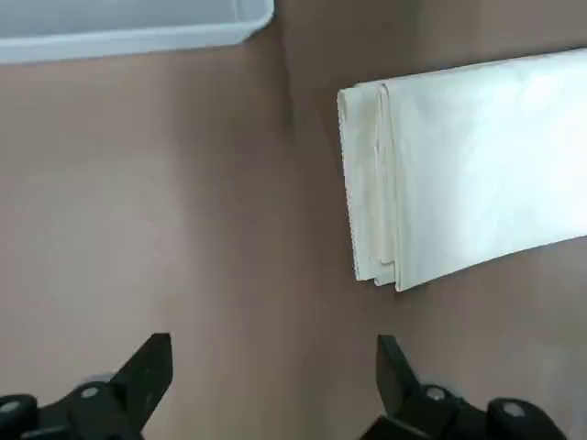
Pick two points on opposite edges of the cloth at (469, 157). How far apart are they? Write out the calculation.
Actual size ~ 24.3 cm
Opposite edges: (457, 68), (485, 260)
Size in pixels = sqrt((485 - 457)**2 + (260 - 68)**2) = 194 px
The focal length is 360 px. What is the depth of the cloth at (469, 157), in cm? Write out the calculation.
Distance = focal length * actual size / size in pixels = 360 * 24.3 / 194 = 45.1 cm
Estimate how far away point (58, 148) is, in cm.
33.4
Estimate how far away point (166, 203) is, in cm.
37.0
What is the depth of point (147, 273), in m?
0.385
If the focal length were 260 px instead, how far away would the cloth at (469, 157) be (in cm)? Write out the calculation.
Distance = focal length * actual size / size in pixels = 260 * 24.3 / 194 = 32.6 cm
